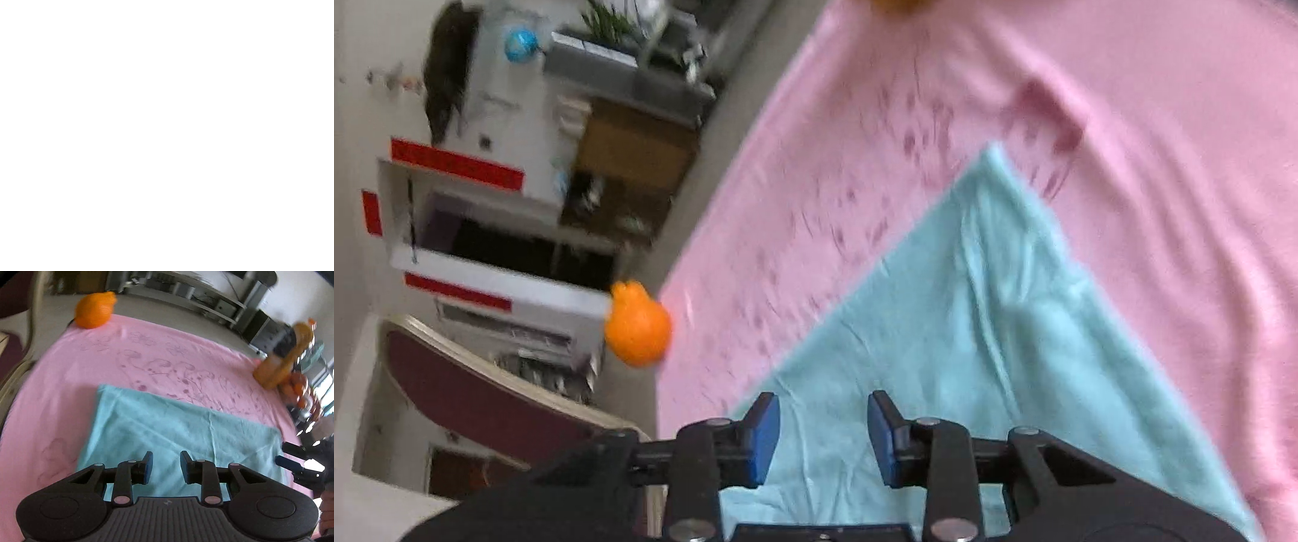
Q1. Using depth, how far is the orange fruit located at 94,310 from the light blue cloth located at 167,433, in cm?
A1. 30.8

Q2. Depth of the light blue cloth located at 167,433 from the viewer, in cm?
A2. 21.8

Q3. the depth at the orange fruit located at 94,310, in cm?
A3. 25.2

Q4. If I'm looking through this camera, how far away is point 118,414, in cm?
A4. 19.5

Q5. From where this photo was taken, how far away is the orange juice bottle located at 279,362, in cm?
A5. 34.4

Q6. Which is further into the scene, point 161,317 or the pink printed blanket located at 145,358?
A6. point 161,317

